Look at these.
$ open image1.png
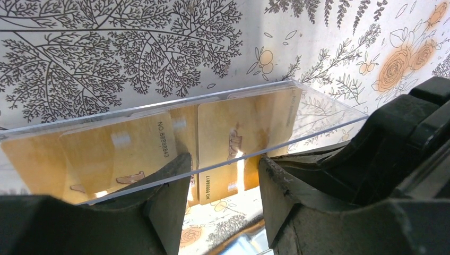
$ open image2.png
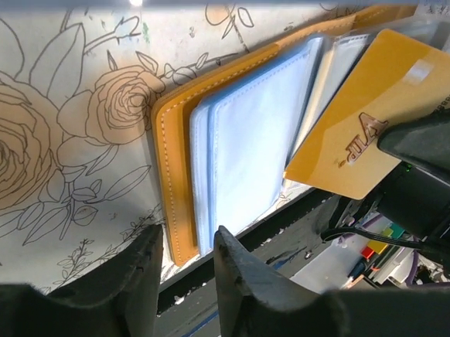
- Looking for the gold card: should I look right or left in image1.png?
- Left
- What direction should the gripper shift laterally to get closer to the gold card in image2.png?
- Right
